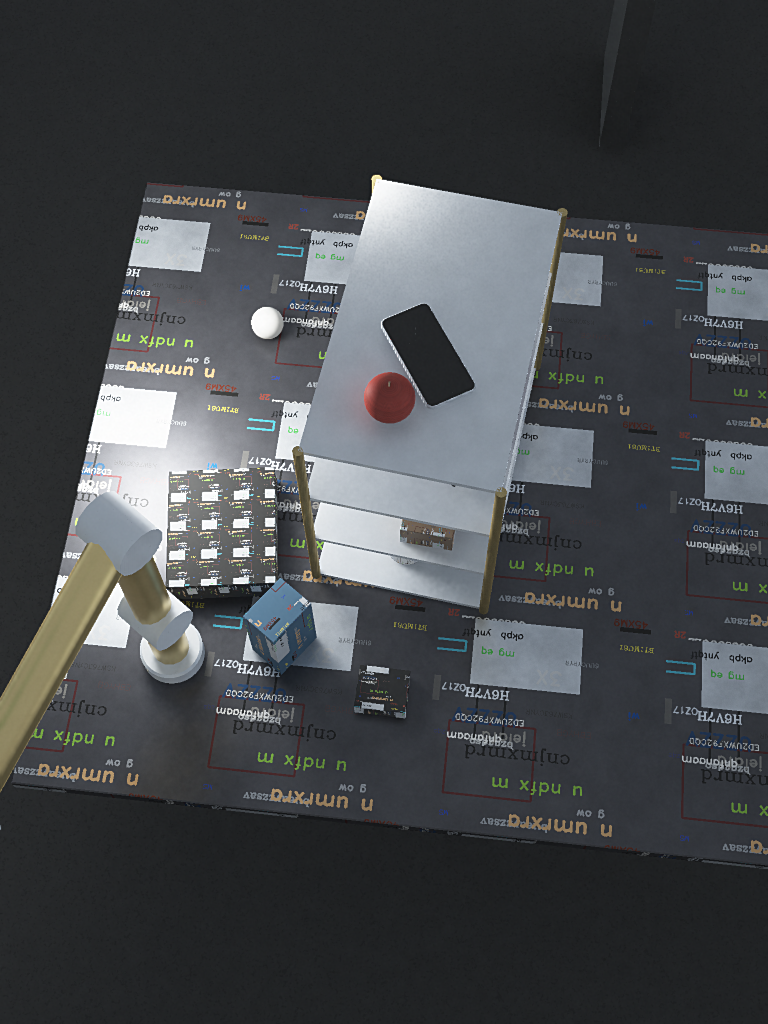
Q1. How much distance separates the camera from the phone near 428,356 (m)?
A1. 1.92 metres.

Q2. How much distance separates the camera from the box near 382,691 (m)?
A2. 2.16 metres.

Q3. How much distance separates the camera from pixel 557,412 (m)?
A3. 2.40 metres.

